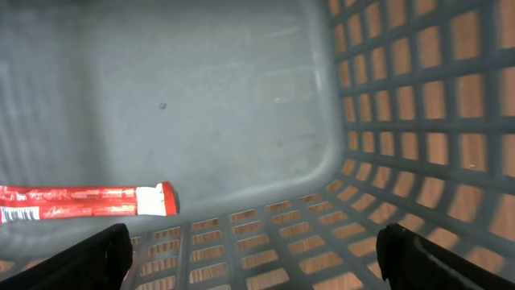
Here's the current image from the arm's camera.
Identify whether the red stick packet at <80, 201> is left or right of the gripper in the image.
Left
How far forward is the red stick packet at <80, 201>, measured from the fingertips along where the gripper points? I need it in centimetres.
11.8 centimetres
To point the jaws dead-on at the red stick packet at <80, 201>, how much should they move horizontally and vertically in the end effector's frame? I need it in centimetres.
Left: 16.1 centimetres; down: 7.7 centimetres
